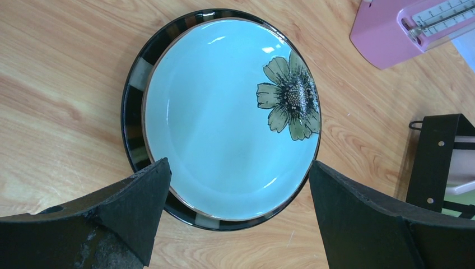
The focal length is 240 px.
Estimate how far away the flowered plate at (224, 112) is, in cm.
23.4
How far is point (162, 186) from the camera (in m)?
0.135
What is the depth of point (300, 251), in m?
0.320
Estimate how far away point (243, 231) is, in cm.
28.0
